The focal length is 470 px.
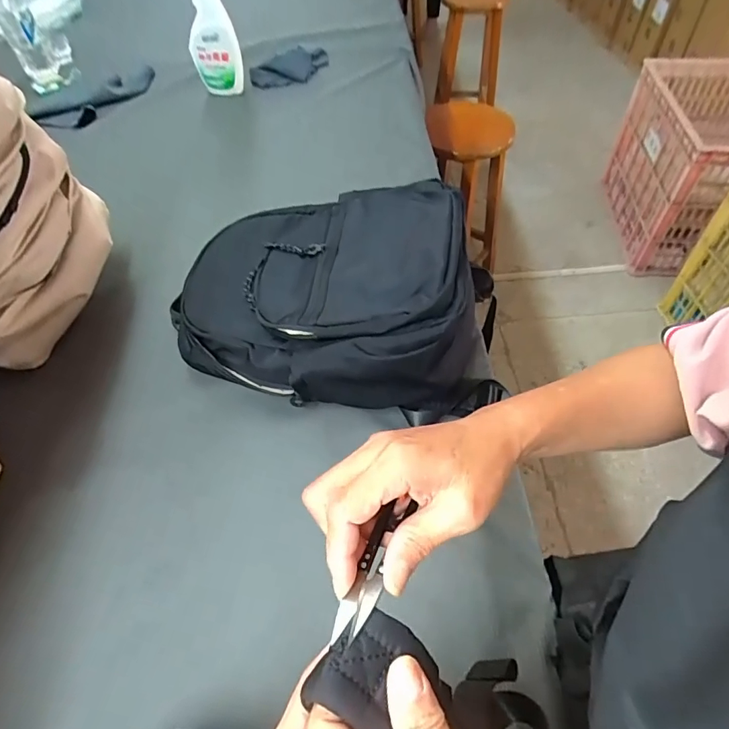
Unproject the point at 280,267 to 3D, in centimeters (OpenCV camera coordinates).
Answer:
(-11.1, -12.7, 61.2)

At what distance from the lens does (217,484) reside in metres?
0.508

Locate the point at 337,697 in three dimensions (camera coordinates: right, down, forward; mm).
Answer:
(-11, 136, 190)

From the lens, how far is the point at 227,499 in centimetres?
50.5

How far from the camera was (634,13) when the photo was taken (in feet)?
7.116

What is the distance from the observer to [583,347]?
160.0cm

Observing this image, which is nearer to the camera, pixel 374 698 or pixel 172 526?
pixel 374 698

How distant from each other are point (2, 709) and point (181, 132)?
1198 millimetres

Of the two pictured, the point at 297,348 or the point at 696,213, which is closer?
the point at 297,348

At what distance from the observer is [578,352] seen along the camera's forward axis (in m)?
1.586

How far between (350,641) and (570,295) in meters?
1.719

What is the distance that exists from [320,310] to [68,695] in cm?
43.0

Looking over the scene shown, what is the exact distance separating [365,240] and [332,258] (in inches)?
1.86

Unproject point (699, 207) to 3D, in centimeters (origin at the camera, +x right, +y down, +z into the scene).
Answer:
(108.4, -50.9, 150.5)

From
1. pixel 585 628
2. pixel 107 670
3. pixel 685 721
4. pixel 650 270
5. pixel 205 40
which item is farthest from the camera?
pixel 650 270

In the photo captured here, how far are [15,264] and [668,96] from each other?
1.936 metres

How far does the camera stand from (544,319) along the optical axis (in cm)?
167.1

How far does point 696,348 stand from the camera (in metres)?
0.304

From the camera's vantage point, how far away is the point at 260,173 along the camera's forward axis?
1.166m

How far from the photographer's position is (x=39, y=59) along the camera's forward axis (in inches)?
52.22

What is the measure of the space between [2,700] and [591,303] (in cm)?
178.1

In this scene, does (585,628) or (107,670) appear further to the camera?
(107,670)

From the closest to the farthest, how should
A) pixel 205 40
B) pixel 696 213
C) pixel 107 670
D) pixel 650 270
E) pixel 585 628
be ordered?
1. pixel 585 628
2. pixel 107 670
3. pixel 205 40
4. pixel 696 213
5. pixel 650 270
